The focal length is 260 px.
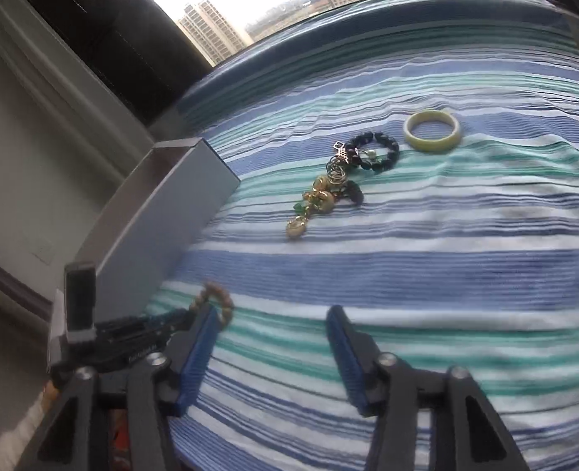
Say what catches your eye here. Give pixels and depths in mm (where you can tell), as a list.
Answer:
- open grey box (167, 219): 364 mm
- pale green bangle (434, 145)
- black bead bracelet (392, 151)

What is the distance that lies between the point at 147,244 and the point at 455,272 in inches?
15.61

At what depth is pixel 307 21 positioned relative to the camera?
1.675ft

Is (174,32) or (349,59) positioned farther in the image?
(174,32)

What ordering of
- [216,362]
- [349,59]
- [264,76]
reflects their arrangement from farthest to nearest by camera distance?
1. [264,76]
2. [349,59]
3. [216,362]

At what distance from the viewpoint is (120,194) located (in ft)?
1.75

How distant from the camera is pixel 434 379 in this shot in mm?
66

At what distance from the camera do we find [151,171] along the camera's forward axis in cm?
57.1

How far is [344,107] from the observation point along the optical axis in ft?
1.26

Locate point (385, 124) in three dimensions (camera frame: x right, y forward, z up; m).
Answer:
(0.133, 0.311, 0.152)

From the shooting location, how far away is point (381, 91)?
362 millimetres

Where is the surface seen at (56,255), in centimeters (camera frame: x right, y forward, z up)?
(-100.3, 76.3, -8.1)

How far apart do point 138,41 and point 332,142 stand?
901 mm

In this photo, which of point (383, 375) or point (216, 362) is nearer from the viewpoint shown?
point (383, 375)

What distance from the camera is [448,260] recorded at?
0.18 meters

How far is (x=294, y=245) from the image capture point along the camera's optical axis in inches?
10.68

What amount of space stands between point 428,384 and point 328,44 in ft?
2.11

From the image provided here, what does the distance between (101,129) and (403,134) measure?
97.7cm
